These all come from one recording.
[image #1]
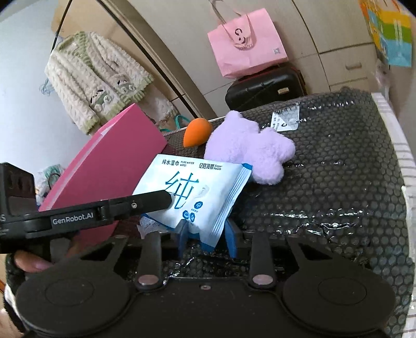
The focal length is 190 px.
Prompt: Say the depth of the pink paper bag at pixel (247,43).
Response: 660 mm.

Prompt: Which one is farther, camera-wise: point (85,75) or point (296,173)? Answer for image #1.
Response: Point (85,75).

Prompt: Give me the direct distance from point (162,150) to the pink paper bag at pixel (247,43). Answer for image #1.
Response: 650 mm.

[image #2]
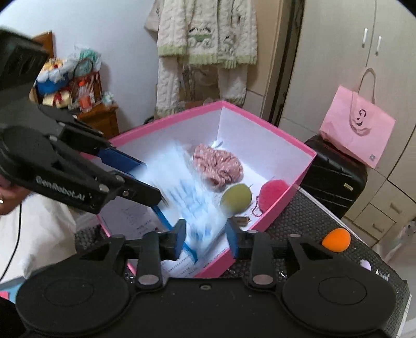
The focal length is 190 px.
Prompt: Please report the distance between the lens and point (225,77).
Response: 1067 mm.

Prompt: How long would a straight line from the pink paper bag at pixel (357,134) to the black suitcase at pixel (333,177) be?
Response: 224 mm.

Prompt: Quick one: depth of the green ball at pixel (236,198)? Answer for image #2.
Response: 294 mm.

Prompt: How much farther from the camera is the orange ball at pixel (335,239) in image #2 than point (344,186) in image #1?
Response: 120 mm.

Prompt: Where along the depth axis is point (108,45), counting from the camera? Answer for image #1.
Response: 873 mm.

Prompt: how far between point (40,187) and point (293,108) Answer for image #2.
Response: 1070 mm.

